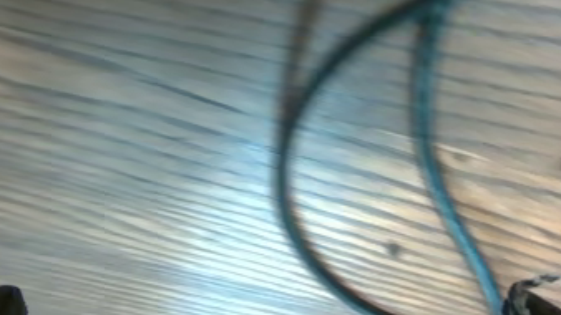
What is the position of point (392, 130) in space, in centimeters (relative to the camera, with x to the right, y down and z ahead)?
(2.9, -0.7, 14.1)

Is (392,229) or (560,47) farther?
(392,229)

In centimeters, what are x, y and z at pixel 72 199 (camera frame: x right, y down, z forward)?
(-6.2, 1.3, 16.1)

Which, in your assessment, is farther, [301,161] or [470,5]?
[301,161]

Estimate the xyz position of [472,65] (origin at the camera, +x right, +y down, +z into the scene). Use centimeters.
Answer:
(4.5, -2.2, 12.8)

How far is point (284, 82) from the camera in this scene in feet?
0.434

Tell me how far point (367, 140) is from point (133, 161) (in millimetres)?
65

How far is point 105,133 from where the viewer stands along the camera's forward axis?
144mm

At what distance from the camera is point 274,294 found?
0.187m

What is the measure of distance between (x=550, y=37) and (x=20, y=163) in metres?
0.142

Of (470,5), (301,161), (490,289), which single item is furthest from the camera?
(490,289)

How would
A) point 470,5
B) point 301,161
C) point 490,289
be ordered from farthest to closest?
point 490,289, point 301,161, point 470,5

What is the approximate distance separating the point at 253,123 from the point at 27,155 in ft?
0.215

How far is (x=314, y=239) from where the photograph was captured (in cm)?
16.9

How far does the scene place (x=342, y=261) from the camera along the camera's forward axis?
175mm

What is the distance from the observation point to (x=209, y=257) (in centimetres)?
17.6

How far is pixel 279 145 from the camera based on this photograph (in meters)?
0.145

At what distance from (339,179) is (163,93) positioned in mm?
54

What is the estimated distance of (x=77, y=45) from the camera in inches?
5.00

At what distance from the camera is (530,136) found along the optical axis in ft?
0.462

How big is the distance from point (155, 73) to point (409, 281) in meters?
0.107

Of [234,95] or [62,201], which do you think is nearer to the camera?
[234,95]
